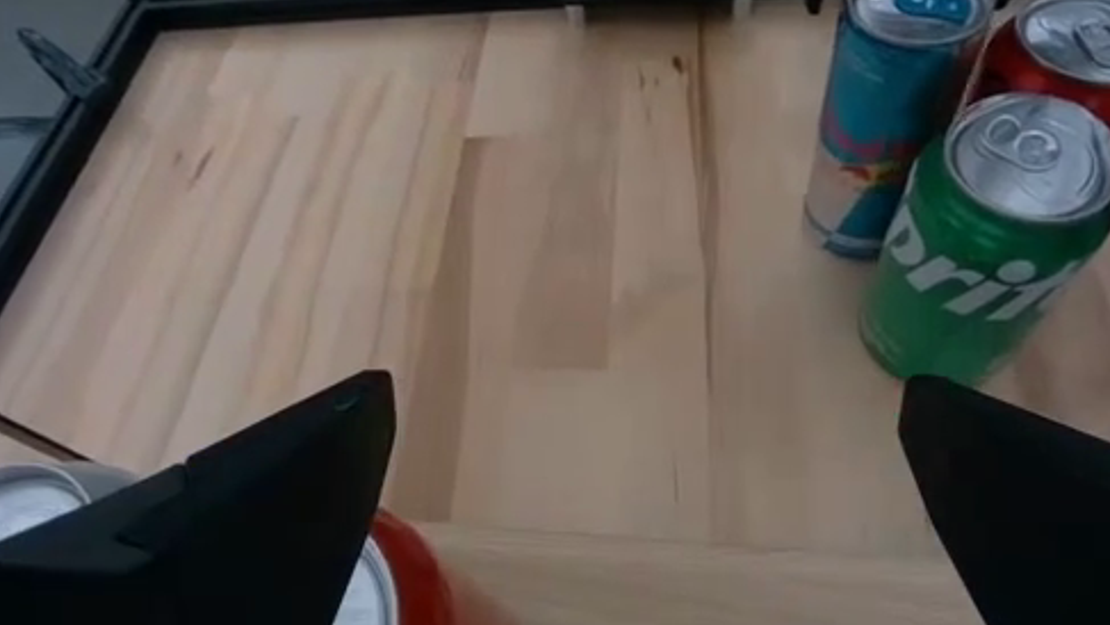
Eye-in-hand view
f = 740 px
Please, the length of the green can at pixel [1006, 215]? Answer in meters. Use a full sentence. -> In the real world, the longest dimension of the green can at pixel [1006, 215] is about 0.125 meters.
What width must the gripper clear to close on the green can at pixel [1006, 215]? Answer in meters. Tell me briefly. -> The green can at pixel [1006, 215] measures 0.060 meters across.
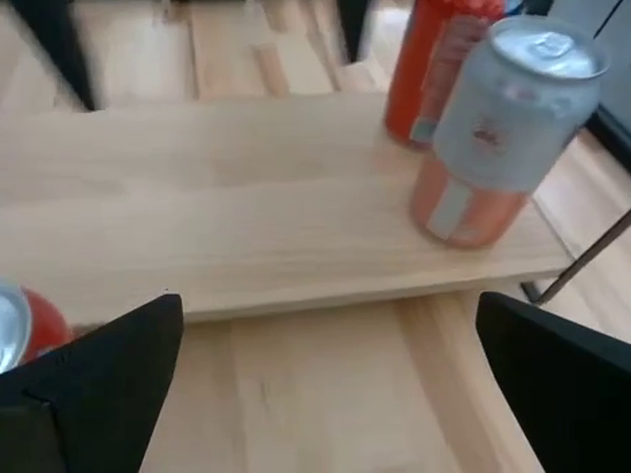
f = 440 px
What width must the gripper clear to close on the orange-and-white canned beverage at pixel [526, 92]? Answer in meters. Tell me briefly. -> The orange-and-white canned beverage at pixel [526, 92] measures 0.064 meters across.
